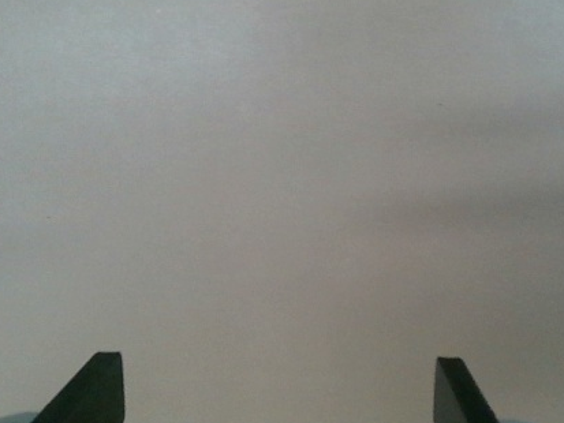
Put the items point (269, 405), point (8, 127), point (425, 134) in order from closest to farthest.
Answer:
point (425, 134) < point (8, 127) < point (269, 405)

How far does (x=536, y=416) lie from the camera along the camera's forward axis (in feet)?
2.138

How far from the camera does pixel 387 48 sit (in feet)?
1.816

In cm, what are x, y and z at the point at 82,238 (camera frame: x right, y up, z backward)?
(-23.4, -3.1, -63.8)

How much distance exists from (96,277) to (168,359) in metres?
0.134

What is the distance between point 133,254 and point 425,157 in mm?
357

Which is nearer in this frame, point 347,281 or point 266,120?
point 266,120

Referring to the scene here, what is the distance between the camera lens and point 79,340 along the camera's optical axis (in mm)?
674

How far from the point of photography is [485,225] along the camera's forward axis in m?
0.595

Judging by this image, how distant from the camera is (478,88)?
21.90 inches

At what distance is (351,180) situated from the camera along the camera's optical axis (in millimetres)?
594

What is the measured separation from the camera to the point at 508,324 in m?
0.623

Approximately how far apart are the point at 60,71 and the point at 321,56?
28.8 cm

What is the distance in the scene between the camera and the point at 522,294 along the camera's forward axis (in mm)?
612

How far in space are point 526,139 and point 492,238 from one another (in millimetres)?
118

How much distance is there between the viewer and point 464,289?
61.6 cm

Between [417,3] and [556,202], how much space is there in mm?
272

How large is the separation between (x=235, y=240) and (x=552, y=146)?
0.373 metres

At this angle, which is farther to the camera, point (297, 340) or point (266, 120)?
point (297, 340)

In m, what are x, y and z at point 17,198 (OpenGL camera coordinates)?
(-0.307, 0.016, -0.632)

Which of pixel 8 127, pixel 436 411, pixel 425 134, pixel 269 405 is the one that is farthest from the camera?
pixel 269 405

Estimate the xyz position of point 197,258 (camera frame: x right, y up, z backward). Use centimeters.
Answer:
(-9.8, -5.5, -63.3)
